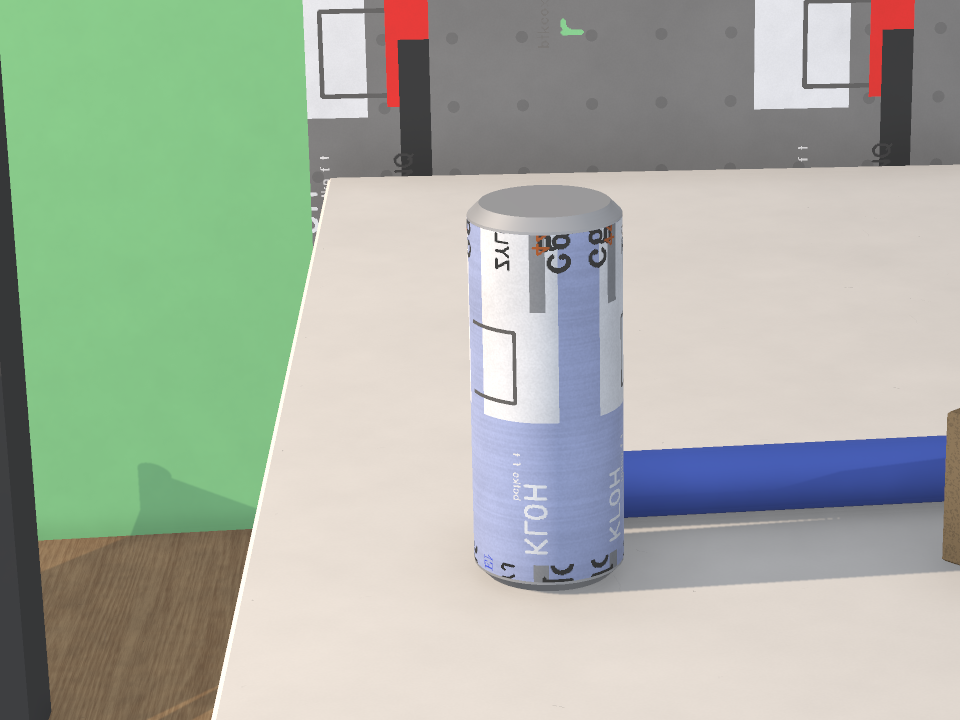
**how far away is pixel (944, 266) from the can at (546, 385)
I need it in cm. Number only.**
46.0

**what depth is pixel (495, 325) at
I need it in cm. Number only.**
88.1

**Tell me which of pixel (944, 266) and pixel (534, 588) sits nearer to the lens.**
pixel (534, 588)

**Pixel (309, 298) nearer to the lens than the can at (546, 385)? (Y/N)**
N.

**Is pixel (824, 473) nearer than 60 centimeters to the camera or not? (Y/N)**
N.

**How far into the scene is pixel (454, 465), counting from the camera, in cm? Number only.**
103.1

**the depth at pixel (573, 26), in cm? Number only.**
146.2

